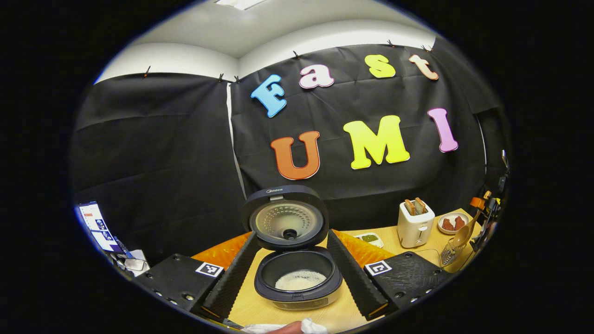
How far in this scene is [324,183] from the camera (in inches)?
31.51

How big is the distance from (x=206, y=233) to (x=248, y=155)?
665 millimetres

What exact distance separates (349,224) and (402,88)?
94.6cm

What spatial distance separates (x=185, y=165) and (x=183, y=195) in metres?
0.203

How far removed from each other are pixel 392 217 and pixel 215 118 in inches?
52.54

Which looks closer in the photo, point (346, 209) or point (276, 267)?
point (276, 267)

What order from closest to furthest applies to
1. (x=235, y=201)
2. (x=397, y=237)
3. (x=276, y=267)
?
(x=276, y=267), (x=397, y=237), (x=235, y=201)

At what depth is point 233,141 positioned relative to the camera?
1019mm

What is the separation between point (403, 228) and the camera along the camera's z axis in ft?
1.286

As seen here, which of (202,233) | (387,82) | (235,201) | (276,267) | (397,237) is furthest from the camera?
(235,201)

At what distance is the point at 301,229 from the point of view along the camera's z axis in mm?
370

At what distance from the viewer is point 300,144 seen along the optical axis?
0.869 meters

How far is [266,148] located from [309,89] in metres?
0.526

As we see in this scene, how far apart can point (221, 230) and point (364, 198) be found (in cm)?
89.4

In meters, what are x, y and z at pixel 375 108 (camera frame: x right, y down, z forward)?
(0.440, -0.369, 0.672)

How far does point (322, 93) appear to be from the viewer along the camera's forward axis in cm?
79.7

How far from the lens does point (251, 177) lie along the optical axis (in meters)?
0.978

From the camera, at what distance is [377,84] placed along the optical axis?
2.107 ft

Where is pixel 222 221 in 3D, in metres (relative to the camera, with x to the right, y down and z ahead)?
(-0.476, 0.397, 0.821)

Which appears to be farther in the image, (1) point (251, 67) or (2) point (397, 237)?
(1) point (251, 67)

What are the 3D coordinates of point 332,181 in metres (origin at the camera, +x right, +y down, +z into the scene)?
(0.198, 0.089, 0.781)

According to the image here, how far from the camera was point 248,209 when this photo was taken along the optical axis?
12.60 inches
